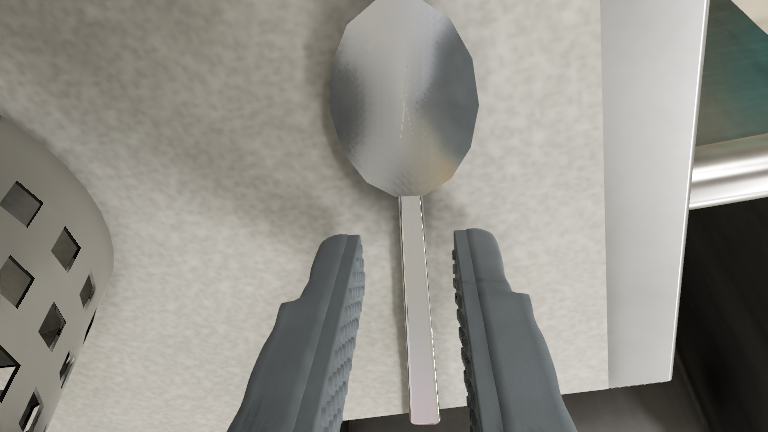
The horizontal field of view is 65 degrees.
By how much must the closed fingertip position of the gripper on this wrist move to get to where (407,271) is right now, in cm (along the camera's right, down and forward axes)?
(0.0, 0.4, 0.8)

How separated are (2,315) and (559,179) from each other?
13.4 cm

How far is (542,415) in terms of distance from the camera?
0.091 m

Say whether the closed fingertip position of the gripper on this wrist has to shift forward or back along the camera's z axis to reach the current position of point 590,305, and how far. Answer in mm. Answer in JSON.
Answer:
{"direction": "forward", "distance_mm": 22}

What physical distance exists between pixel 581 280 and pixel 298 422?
0.115 meters

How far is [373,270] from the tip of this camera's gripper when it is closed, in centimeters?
1.9

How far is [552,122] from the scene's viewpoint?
0.475 feet

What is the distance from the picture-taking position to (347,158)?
0.155 metres

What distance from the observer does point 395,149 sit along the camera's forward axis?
147 mm

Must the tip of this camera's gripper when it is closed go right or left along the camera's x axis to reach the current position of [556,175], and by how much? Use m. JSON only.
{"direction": "right", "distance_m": 0.038}

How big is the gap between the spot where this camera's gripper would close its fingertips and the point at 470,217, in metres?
0.021

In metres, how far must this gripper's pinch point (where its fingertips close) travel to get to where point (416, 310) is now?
0.027

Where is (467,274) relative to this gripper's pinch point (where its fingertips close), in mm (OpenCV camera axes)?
(12, 1, -30)

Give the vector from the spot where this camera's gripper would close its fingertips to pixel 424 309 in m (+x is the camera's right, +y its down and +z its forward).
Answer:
(0.006, 0.017, 0.019)

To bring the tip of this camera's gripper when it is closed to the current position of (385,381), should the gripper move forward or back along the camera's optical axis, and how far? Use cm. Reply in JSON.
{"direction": "forward", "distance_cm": 5.2}

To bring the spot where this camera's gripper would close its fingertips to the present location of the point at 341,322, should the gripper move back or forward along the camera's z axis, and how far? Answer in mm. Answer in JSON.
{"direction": "back", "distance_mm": 43}

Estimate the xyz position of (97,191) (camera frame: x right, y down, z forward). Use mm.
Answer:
(-79, -7, 164)

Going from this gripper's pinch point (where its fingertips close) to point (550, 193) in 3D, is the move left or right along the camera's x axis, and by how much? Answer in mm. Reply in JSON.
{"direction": "right", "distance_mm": 38}

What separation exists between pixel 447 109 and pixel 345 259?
4.5 cm

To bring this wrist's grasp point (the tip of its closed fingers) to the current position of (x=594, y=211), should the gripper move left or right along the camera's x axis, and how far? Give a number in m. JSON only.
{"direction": "right", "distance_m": 0.051}
